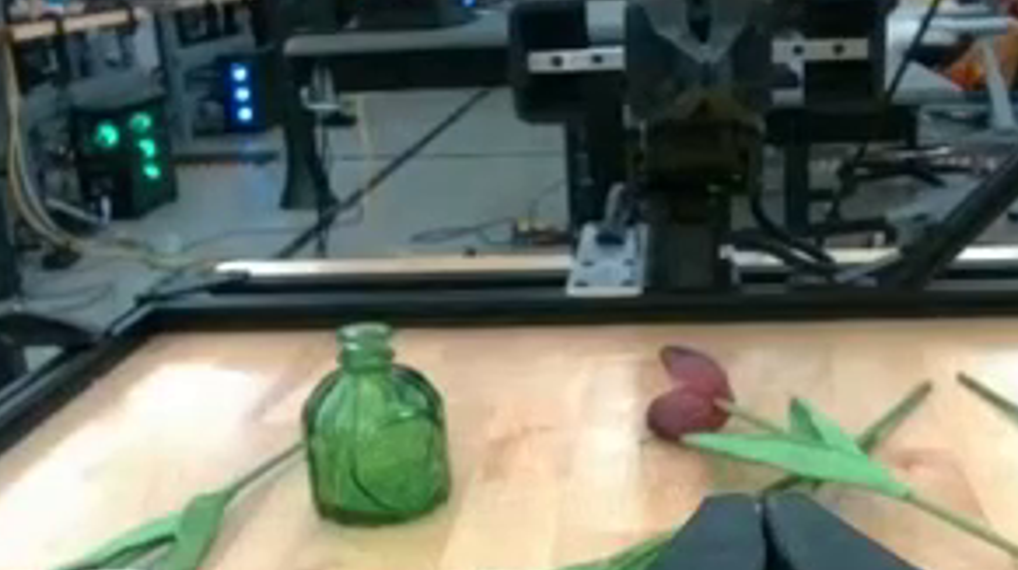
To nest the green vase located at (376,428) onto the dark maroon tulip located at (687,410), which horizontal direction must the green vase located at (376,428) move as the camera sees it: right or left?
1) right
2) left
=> 1
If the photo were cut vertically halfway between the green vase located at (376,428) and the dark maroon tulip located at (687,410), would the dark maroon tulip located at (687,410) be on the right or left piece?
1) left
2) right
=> 2
